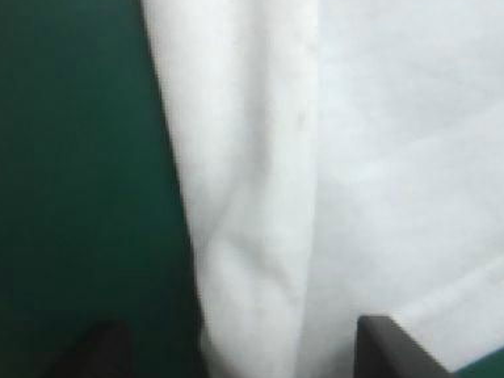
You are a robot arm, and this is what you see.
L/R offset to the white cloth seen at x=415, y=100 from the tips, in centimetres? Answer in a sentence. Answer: Laterally, the white cloth seen at x=415, y=100 lies away from the gripper tips by 3.2 cm right.
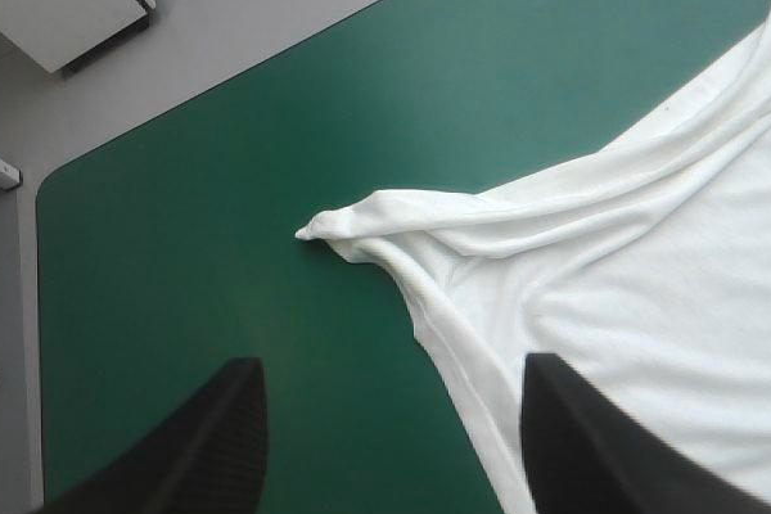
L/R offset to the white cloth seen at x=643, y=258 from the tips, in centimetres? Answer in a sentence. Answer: Laterally, the white cloth seen at x=643, y=258 lies away from the gripper tips by 17.5 cm right.
